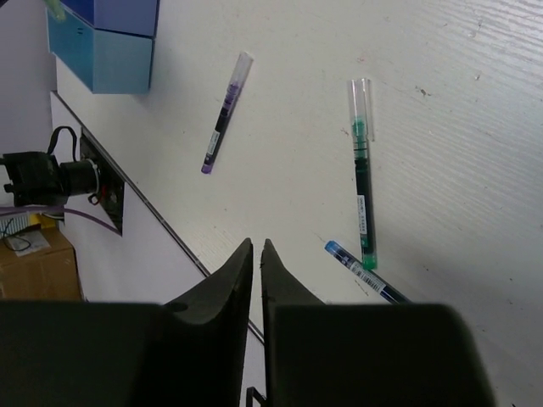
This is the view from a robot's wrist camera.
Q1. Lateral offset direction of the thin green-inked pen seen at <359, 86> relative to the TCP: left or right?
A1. right

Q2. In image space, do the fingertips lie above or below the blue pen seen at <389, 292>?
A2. In the image, the fingertips are above the blue pen seen at <389, 292>.

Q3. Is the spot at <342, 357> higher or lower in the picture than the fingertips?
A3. The spot at <342, 357> is lower in the picture.

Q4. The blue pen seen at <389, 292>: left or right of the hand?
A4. Hmm, right.

